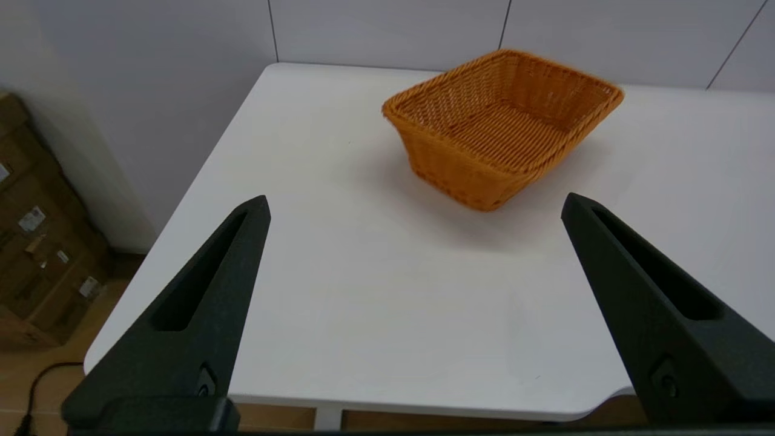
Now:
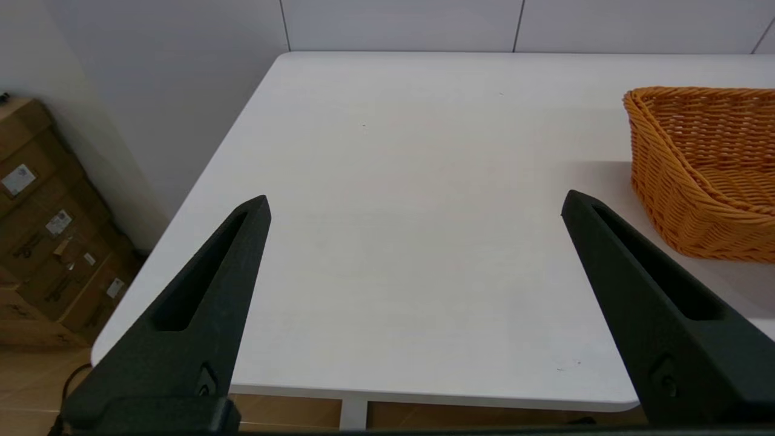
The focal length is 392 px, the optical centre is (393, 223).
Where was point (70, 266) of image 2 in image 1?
[42, 264]
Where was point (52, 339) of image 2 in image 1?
[19, 337]
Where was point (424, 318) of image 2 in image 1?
[399, 333]
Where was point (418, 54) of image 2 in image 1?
[403, 72]
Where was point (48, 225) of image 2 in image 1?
[21, 222]
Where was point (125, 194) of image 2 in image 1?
[103, 192]
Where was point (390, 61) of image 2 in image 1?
[376, 77]
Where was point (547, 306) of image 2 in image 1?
[511, 324]
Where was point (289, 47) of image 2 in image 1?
[277, 58]
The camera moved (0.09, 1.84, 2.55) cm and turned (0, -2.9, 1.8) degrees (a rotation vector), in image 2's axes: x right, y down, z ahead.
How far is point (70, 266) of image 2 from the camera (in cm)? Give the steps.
Same point in image 1: (42, 264)
Lens distortion: small
Corrected for the turn = (42, 264) rotated by (0, 2.9, -1.8) degrees = (78, 273)
Shift in x = 78 - 70 = 8 px, too small to triangulate
Depth ≈ 101.1 cm
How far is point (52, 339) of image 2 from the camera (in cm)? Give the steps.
Same point in image 1: (19, 337)
Lens distortion: small
Corrected for the turn = (19, 337) rotated by (0, 2.9, -1.8) degrees = (59, 343)
Shift in x = 59 - 52 = 7 px, too small to triangulate
Depth ≈ 106.5 cm
